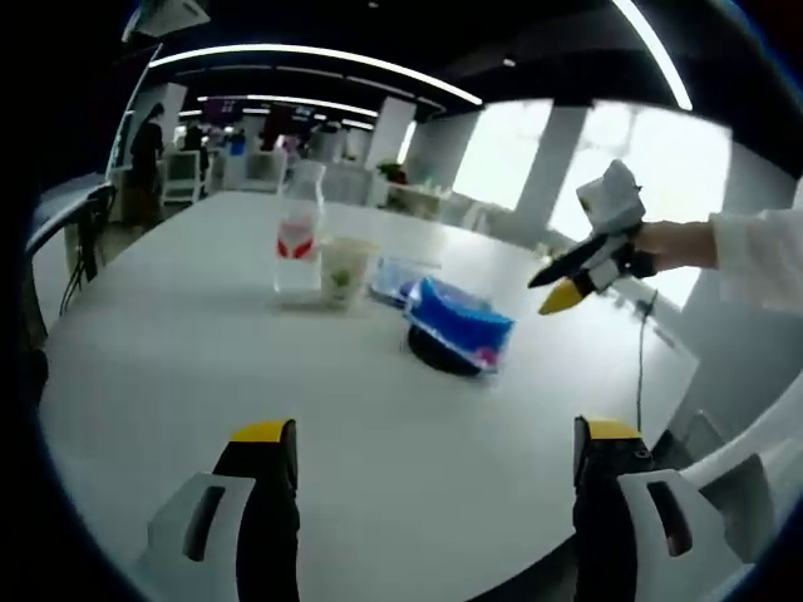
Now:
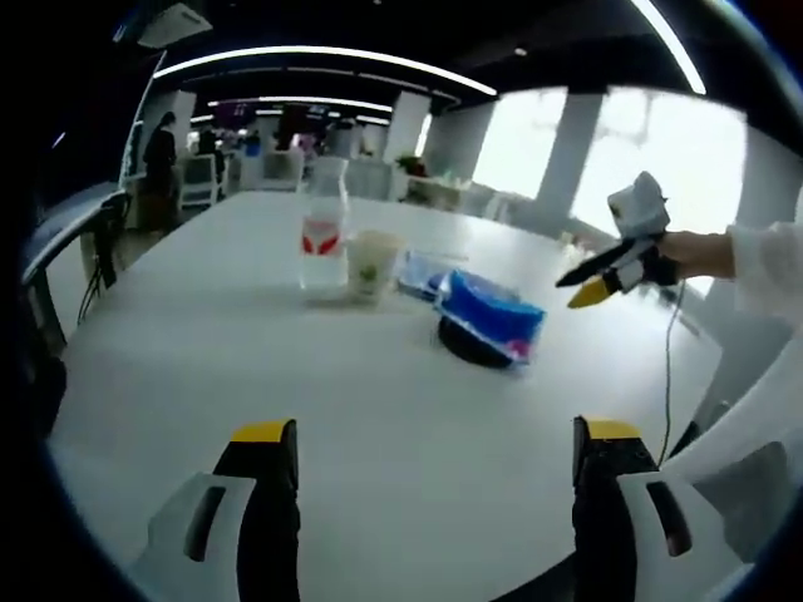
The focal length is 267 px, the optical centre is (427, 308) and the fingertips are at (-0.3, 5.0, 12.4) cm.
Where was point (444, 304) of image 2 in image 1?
[414, 311]
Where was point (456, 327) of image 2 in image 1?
[424, 335]
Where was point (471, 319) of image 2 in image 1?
[439, 327]
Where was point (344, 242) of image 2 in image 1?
[318, 247]
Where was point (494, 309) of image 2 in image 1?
[464, 317]
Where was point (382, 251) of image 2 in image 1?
[354, 257]
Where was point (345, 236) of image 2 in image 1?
[319, 240]
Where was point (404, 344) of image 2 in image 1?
[375, 350]
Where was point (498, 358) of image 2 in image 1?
[466, 366]
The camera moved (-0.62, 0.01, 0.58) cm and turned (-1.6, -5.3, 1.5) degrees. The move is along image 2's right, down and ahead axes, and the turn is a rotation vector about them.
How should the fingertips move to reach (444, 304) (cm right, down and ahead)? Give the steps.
Same point in image 1: (414, 311)
Lens distortion: small
With the camera's turn undone = (414, 311) rotated by (1.6, 5.3, -1.5) degrees = (439, 304)
Disparity in x = 439 - 444 = -5 px, too small to triangulate
Depth by eye ≈ 31.2 cm
Right of the camera ≈ 2.1 cm
Down from the camera ≈ -0.6 cm
Offset = (right, down, depth) - fingertips = (2.1, -0.6, 31.2) - (-0.3, 5.0, 12.4) = (2.4, -5.6, 18.8) cm
Is that point where the fingertips would close? no
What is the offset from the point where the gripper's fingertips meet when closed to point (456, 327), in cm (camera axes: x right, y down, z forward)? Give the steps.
Same point in image 1: (424, 335)
Lens distortion: small
With the camera's turn undone = (424, 335) rotated by (1.6, 5.3, -1.5) degrees = (449, 327)
Disparity in x = 449 - 456 = -7 px, too small to triangulate
Depth by eye ≈ 31.8 cm
Right of the camera = (x - centre x) * depth / focal length = (456 - 427) * 31.8 / 267 = 3.5 cm
Down from the camera = (y - centre y) * depth / focal length = (327 - 308) * 31.8 / 267 = 2.3 cm
Offset = (right, down, depth) - fingertips = (3.5, 2.3, 31.8) - (-0.3, 5.0, 12.4) = (3.8, -2.7, 19.4) cm
Is that point where the fingertips would close? no
